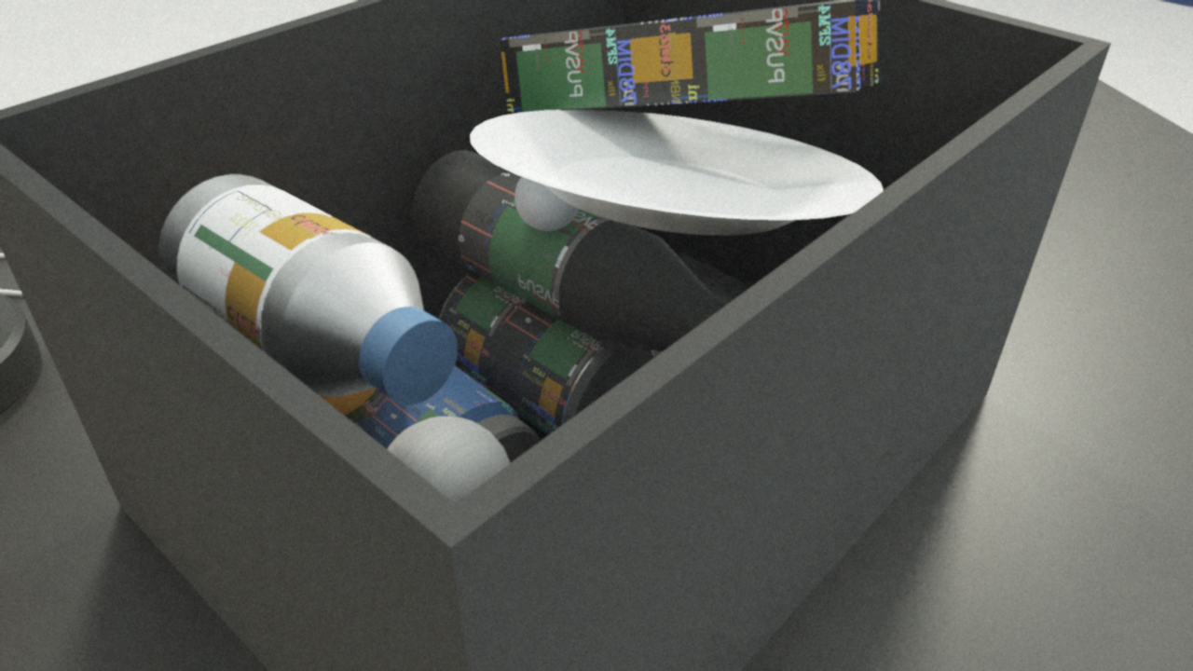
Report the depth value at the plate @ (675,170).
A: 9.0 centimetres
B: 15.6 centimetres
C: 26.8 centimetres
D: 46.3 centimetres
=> D
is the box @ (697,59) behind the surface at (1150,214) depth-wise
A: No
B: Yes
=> A
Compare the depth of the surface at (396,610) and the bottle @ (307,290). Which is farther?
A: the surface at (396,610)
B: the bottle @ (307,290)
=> B
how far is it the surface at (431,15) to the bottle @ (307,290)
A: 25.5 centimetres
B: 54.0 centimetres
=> A
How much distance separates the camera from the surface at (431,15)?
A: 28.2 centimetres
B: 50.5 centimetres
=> B
